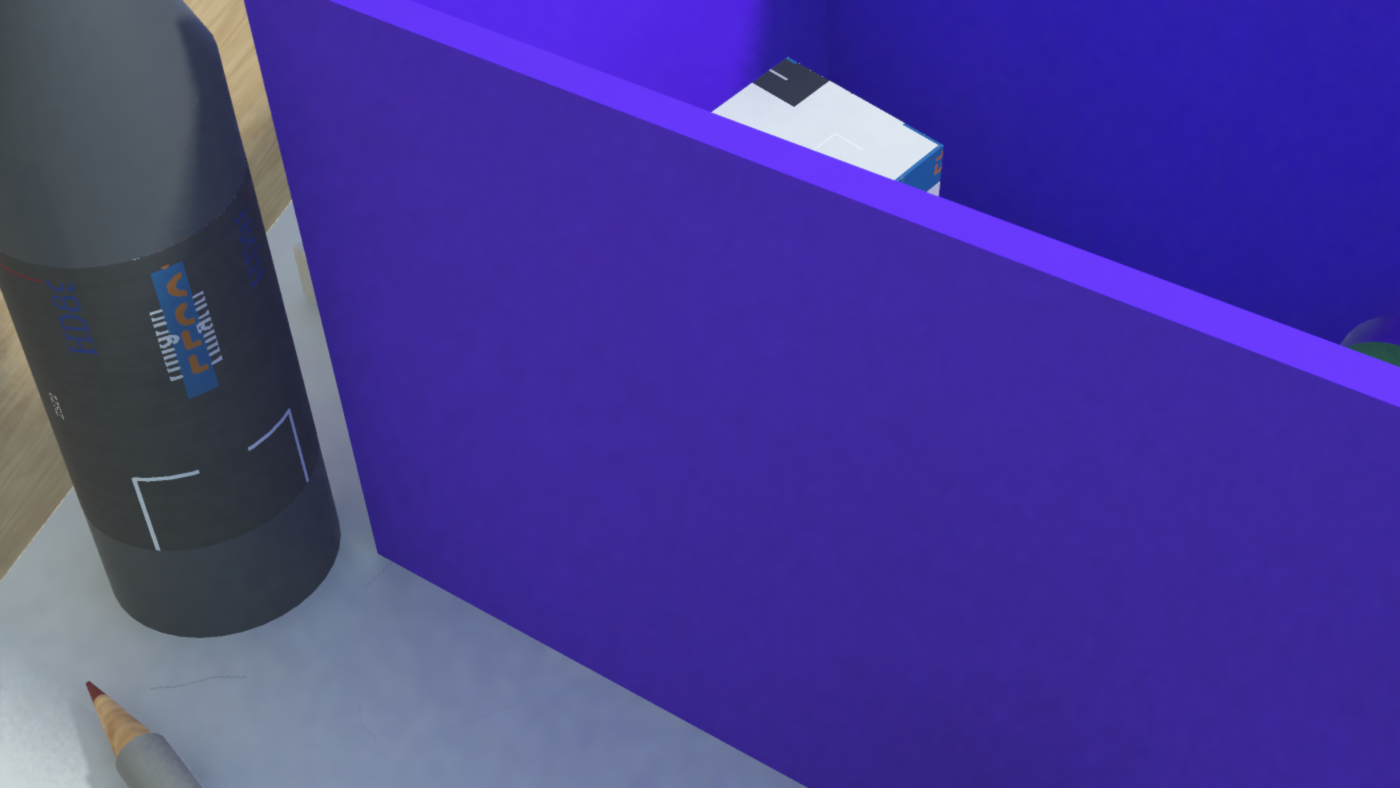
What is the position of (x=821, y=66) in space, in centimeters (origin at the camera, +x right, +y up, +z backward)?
(4.5, 12.2, -79.4)

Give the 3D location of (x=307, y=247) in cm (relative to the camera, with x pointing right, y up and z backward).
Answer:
(-11.2, 4.2, -60.8)

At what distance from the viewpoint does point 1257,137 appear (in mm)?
696

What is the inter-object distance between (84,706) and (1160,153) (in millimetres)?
396

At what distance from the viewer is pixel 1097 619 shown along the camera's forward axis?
1.603 ft

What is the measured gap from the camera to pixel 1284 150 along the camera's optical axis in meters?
0.693

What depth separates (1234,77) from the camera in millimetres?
688

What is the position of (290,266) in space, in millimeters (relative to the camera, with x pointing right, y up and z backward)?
(-156, 49, -810)

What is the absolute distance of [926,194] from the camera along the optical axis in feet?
1.495

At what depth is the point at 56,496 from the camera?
117.2 cm

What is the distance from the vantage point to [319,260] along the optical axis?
1.994 feet

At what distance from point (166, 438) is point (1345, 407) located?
1.140ft

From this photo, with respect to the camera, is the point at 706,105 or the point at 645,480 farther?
the point at 706,105

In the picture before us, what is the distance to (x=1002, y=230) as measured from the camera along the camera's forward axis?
0.445m

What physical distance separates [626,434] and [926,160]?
0.154m

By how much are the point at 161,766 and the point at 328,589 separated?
0.297ft

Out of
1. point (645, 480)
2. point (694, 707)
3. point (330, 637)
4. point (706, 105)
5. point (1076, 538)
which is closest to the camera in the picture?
point (1076, 538)

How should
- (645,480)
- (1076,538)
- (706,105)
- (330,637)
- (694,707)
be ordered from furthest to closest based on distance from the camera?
(706,105) > (330,637) > (694,707) > (645,480) > (1076,538)

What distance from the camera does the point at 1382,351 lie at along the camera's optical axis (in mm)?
655

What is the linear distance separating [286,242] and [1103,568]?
437 mm

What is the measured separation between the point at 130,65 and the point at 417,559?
0.199 metres

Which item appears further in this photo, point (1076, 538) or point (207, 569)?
point (207, 569)
